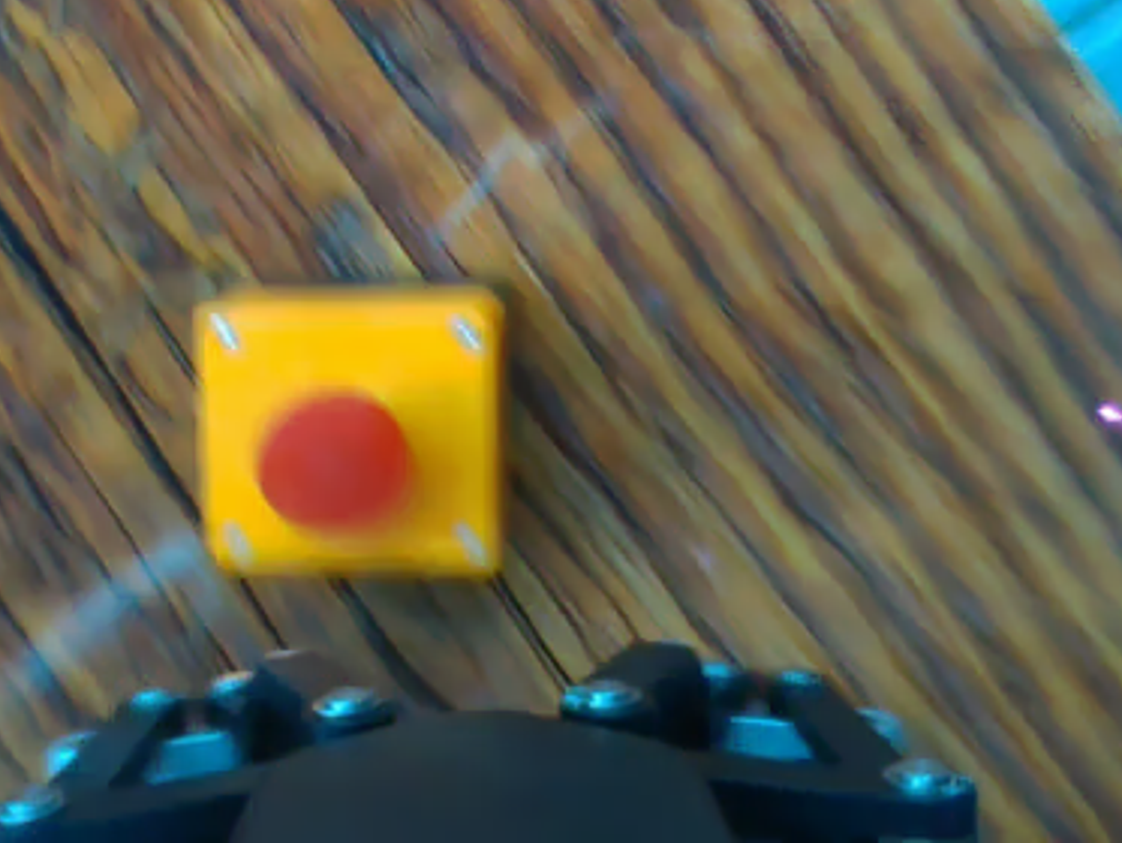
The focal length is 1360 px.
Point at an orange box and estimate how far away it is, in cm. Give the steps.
Location: (389, 347)
Edges: (203, 430), (500, 430)
Size in pixels = 500 - 203 = 297 px
Real size: about 8.1 cm
Depth = focal length * real size / size in pixels = 1360 * 8.1 / 297 = 37.1 cm
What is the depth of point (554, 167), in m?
0.40
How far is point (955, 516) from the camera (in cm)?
41.0
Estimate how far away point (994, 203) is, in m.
0.39
